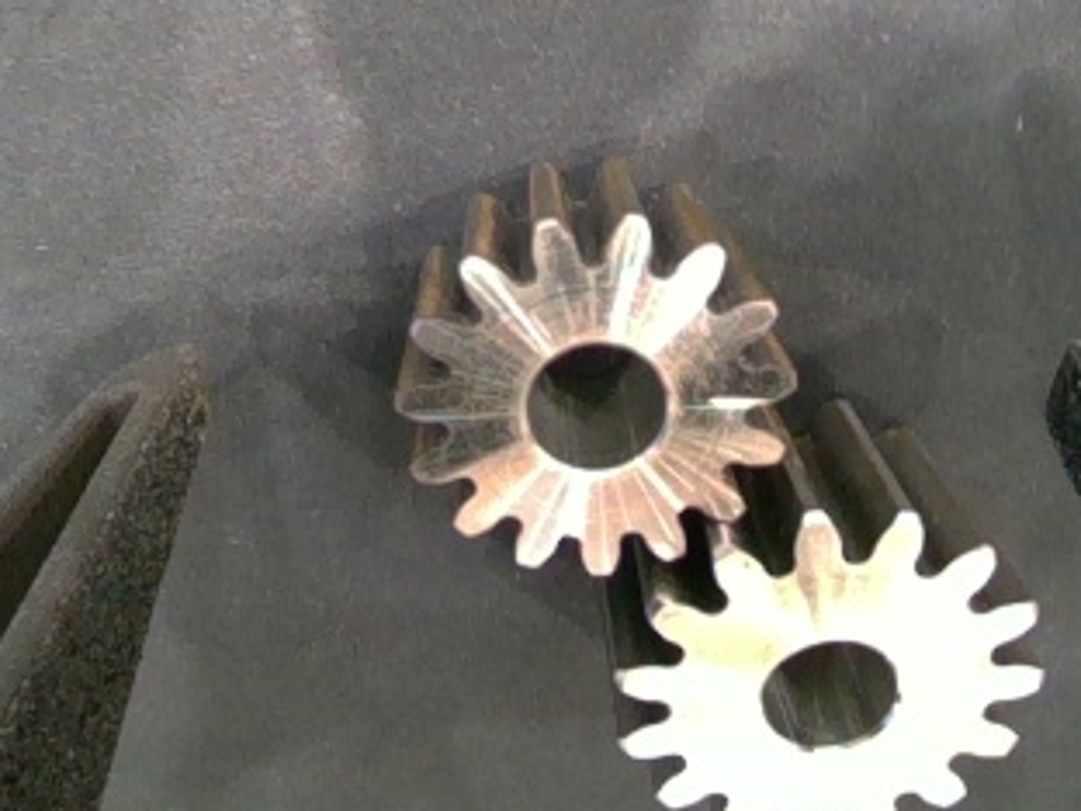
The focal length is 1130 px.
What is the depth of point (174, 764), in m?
0.175
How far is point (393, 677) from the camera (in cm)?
16.8
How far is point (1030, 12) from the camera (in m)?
0.125
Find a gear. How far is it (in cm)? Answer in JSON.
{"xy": [583, 393], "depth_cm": 13.0}
